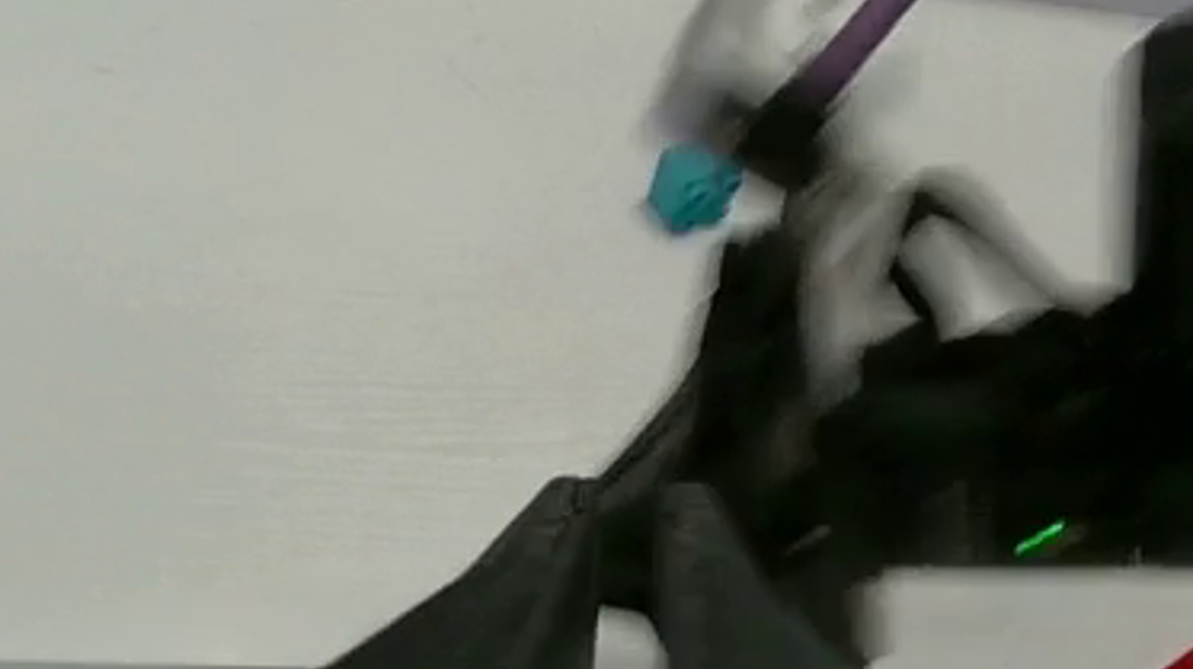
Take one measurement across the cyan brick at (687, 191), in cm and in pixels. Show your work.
True span ≈ 3.7 cm
Edge pixels: (653, 176), (729, 209)
Apparent span = √((729 − 653)² + (209 − 176)²) = 83 px
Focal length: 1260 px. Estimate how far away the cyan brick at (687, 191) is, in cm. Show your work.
Distance = focal length × true span / apparent span = 1260 × 3.7 / 83 = 56.2 cm
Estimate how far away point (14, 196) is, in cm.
48.0
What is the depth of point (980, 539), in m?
0.268
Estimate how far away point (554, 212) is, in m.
0.540
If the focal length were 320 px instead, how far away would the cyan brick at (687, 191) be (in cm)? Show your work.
Distance = focal length × true span / apparent span = 320 × 3.7 / 83 = 14.3 cm
